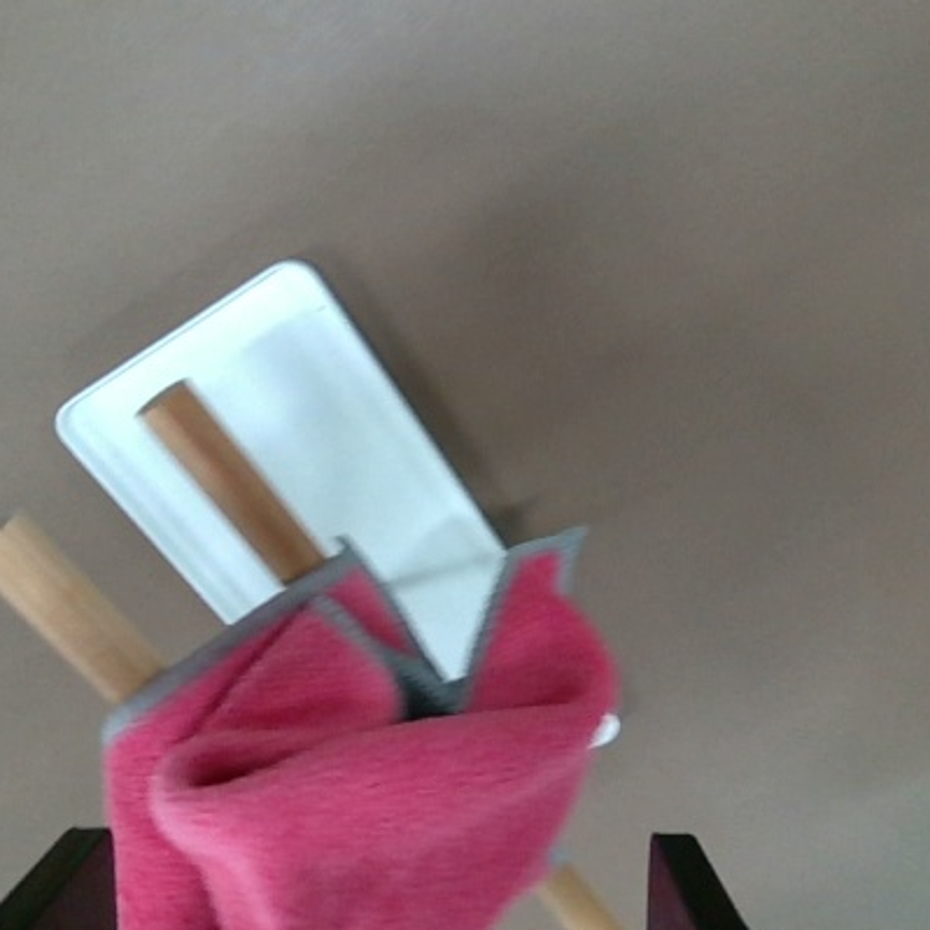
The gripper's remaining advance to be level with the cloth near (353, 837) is 30 mm.
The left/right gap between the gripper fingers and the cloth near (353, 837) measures 9 mm to the left.
